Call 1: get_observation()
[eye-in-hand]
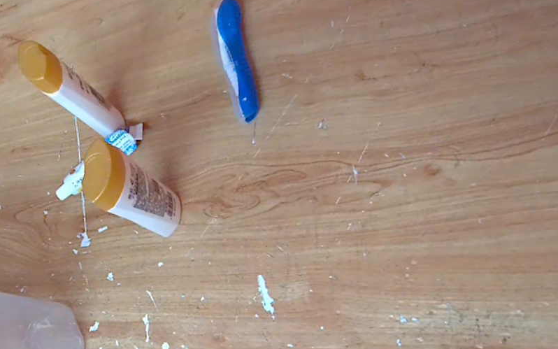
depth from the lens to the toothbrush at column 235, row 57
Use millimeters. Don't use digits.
four hundred ten millimetres
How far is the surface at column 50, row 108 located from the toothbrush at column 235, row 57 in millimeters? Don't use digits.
two hundred two millimetres
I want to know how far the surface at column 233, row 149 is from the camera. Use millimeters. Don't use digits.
four hundred two millimetres
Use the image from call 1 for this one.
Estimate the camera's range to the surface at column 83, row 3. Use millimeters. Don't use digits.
four hundred eighty-six millimetres
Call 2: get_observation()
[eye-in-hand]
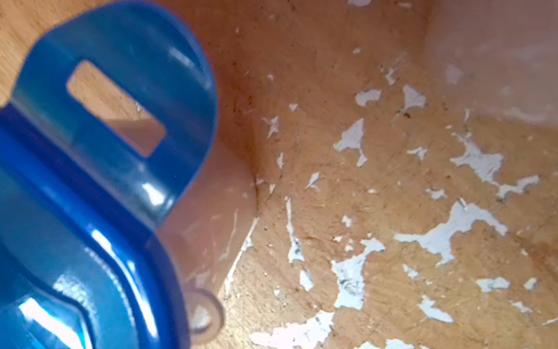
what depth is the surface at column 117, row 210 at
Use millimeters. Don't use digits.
eighty-three millimetres
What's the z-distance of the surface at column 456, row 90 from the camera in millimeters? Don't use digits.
two hundred nine millimetres
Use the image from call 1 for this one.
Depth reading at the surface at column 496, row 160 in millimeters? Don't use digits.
three hundred sixty-two millimetres
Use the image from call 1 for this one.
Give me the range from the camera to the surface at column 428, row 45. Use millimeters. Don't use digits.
three hundred ninety-four millimetres
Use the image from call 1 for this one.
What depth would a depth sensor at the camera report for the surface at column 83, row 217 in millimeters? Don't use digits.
four hundred sixteen millimetres
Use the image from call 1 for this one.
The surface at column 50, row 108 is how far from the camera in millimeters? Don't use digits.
four hundred sixty millimetres
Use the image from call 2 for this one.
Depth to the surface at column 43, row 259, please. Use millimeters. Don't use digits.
eighty-one millimetres
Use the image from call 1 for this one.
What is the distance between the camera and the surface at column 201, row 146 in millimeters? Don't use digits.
four hundred ten millimetres
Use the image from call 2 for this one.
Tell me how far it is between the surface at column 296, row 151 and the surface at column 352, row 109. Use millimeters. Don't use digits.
twenty-five millimetres
